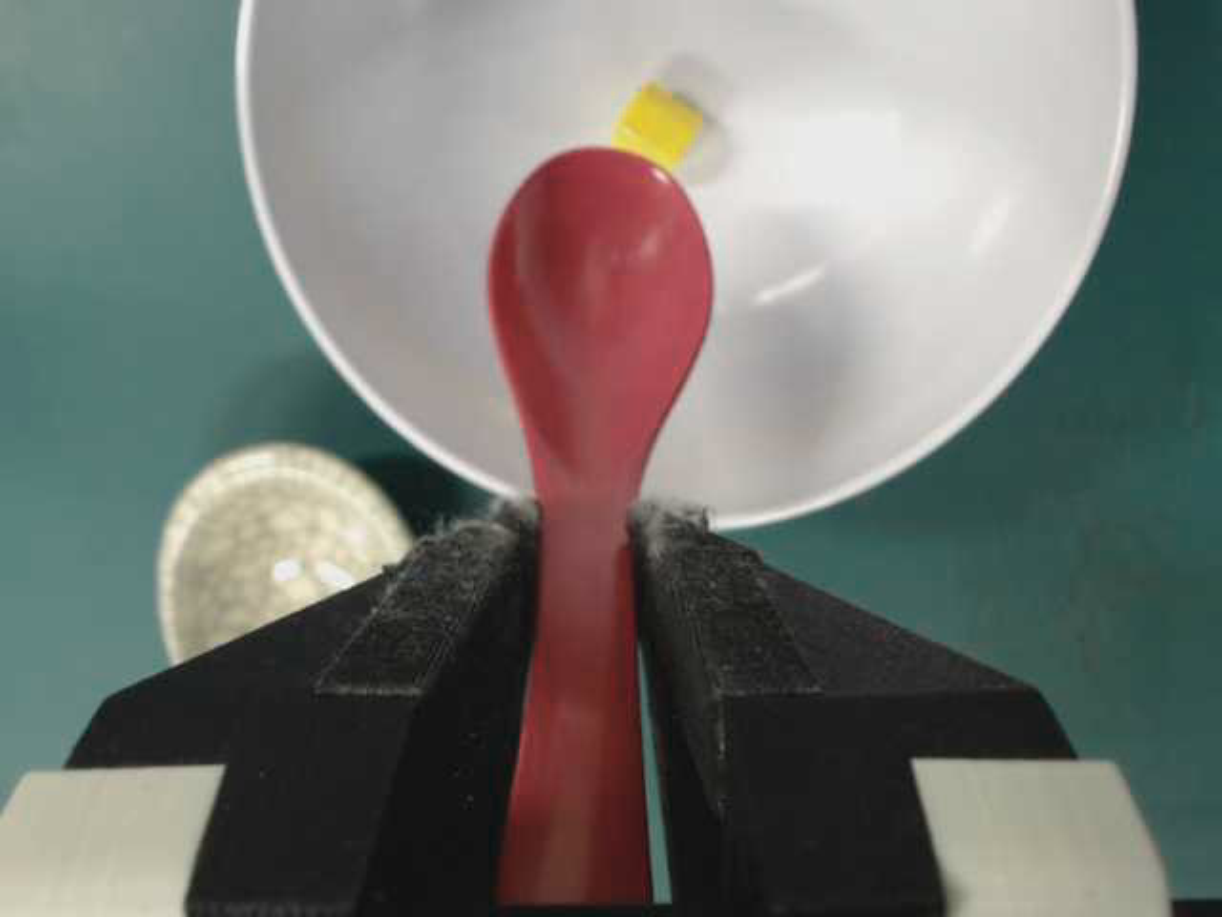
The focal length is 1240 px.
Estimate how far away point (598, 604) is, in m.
0.14
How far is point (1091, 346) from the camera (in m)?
0.28
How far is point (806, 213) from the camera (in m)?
0.26
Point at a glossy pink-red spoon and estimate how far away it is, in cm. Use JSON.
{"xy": [596, 344], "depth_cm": 17.2}
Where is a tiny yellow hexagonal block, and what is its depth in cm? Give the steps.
Position in the image: (659, 125)
Edges: (625, 109), (695, 144)
Span in the image = √((695 - 625)² + (144 - 109)²) = 78 px
Actual span ≈ 1.6 cm
Distance = focal length · actual span / span in the image = 1240 · 1.6 / 78 = 25.4 cm
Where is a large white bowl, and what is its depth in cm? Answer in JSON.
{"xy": [917, 287], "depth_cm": 24.0}
